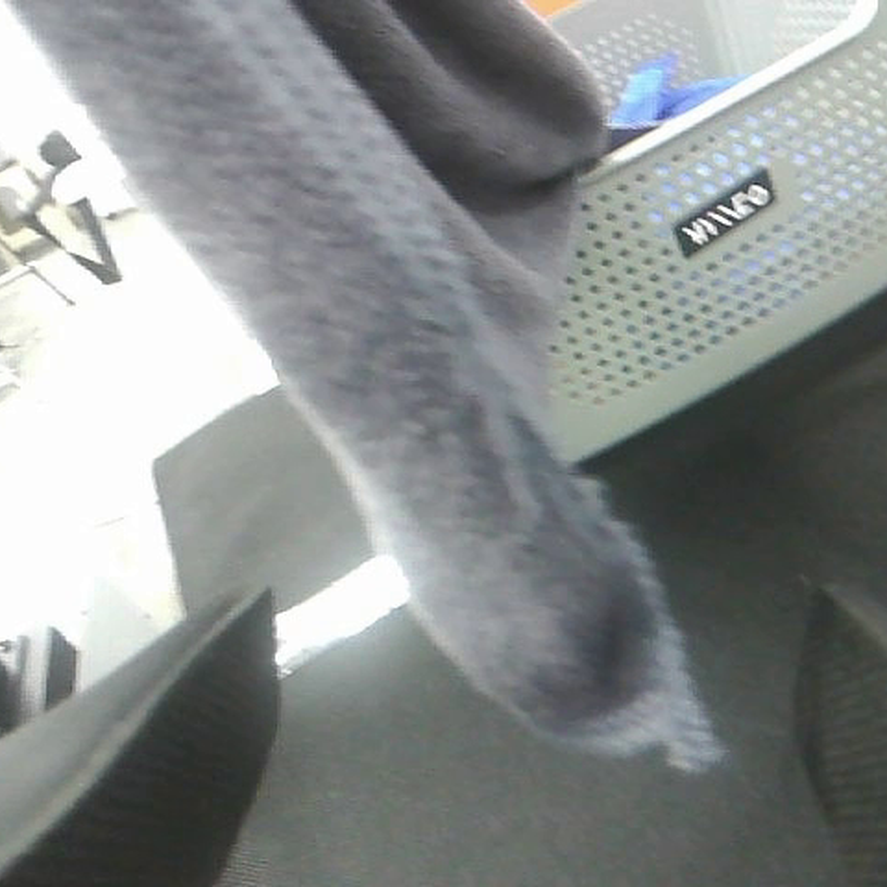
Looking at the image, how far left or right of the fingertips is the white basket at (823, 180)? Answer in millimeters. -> Should be 155 mm to the right.
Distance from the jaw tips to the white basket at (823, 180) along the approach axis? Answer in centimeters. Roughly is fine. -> Looks like 38 cm.
